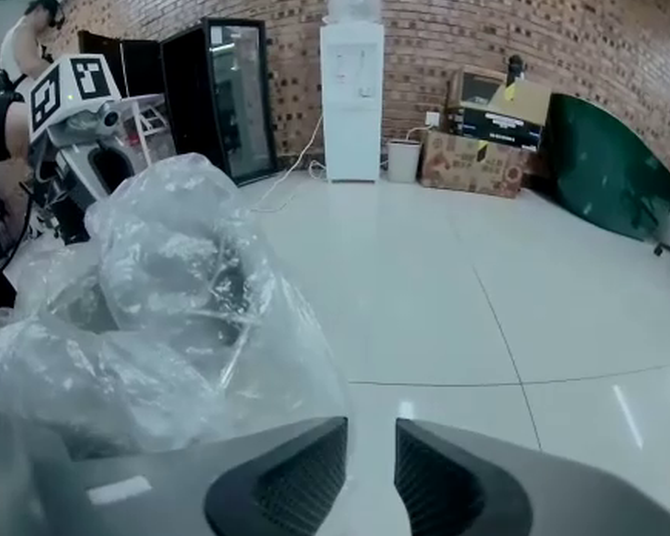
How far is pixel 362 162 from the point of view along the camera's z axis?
1.281 metres

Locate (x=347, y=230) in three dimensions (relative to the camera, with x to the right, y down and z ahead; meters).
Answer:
(0.043, -0.138, 0.854)

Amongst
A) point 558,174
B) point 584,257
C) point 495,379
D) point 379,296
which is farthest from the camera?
point 558,174

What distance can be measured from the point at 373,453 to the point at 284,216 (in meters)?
0.929

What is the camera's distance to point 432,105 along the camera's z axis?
4.372ft

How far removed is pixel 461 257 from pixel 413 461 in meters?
0.705

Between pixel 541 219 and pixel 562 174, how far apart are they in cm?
56.6

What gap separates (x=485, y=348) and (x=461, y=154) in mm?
1145

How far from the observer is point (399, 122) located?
1.444 metres

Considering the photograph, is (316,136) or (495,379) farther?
(316,136)

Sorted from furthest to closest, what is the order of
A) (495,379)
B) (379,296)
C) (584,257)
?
(584,257) → (379,296) → (495,379)

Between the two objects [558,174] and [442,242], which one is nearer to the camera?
[442,242]

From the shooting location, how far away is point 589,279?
20.95 inches

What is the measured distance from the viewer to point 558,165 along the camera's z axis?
1090 millimetres

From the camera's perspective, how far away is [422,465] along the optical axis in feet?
0.219

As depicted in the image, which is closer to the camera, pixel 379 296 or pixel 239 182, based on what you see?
pixel 379 296

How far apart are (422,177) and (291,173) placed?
35.97 inches

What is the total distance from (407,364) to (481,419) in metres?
0.166

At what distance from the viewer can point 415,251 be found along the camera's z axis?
2.318 ft

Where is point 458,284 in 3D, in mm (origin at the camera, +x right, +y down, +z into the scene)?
(328, 36, 566)

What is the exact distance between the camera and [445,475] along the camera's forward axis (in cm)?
5.4

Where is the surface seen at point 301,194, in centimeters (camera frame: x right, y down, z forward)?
(-18.1, -38.4, 123.1)

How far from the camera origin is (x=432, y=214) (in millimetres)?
944
